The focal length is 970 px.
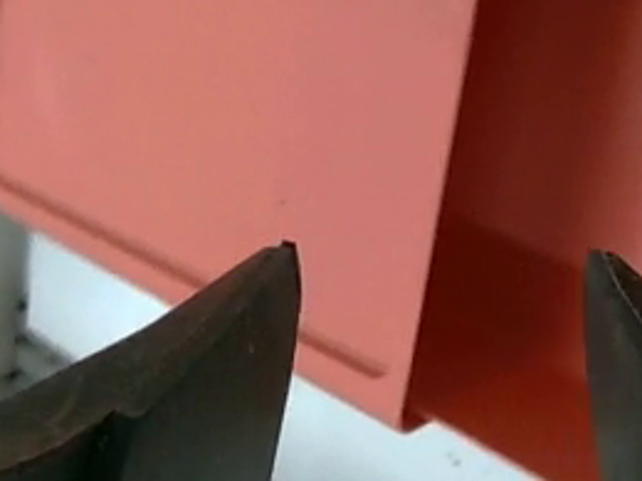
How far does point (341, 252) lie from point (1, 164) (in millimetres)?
155

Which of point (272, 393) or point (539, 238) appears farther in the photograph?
point (539, 238)

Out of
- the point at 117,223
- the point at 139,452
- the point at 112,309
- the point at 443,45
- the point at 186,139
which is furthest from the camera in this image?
the point at 112,309

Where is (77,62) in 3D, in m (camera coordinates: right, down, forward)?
(-0.076, -0.056, 0.316)

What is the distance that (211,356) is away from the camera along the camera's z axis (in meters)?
0.10

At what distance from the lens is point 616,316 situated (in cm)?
11.0

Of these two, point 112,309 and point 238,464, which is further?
point 112,309

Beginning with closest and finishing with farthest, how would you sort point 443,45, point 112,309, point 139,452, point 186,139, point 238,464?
point 139,452, point 238,464, point 443,45, point 186,139, point 112,309

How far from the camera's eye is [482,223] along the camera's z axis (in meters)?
0.30

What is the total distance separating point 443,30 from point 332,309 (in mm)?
81

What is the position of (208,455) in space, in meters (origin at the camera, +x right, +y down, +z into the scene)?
(-0.011, 0.022, 0.105)

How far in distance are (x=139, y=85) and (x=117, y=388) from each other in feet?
0.70

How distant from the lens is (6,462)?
0.07 metres

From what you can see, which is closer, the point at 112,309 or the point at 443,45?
the point at 443,45

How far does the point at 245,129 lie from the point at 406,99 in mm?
56

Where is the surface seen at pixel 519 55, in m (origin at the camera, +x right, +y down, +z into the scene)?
(0.059, -0.055, 0.280)

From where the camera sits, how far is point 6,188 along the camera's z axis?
353mm

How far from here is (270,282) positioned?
0.13 m

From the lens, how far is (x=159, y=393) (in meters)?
0.09

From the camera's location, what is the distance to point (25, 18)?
331 millimetres

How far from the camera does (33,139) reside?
0.34m

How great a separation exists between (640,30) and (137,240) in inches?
6.44

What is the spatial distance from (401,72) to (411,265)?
0.05 metres
